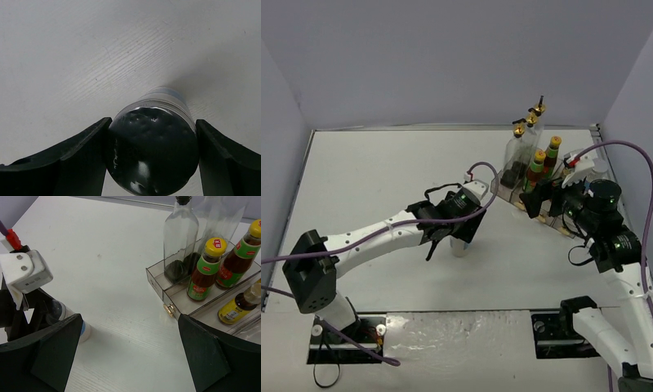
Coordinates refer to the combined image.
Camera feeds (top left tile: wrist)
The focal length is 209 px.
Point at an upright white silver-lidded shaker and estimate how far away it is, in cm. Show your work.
Location: (153, 154)
Opposite edges: (132, 103), (171, 193)
Size in the image = sqrt((171 - 132)**2 + (193 - 103)**2) = 98 px
Physical size ~ 5.6 cm
Depth = focal length * physical size / size in the image = 209 * 5.6 / 98 = 11.9 cm
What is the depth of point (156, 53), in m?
0.26
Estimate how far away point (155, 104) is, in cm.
12.5
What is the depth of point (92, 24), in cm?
25.4
